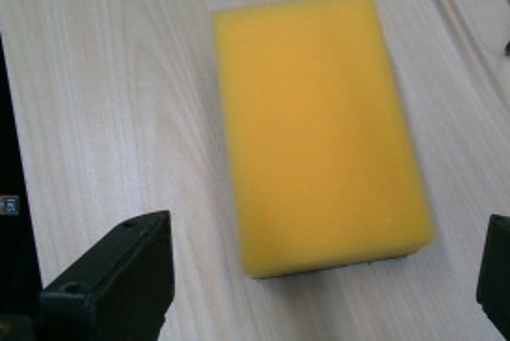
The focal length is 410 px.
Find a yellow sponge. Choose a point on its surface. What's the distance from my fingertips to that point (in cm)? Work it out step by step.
Where the fingertips would meet: pixel (318, 226), depth ≈ 11.2 cm
Yellow sponge: pixel (332, 207), depth ≈ 14.6 cm
Forward = object depth - fingertip depth = 14.6 - 11.2 = 3.4 cm
Right of the fingertips ≈ 0.8 cm
Down from the fingertips ≈ -0.5 cm
Total distance = sqrt(forward^2 + right^2 + down^2) = sqrt(3.4^2 + 0.8^2 + (-0.5)^2) = 3.5 cm
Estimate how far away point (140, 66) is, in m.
0.20
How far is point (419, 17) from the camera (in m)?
0.20
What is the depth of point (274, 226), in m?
0.14
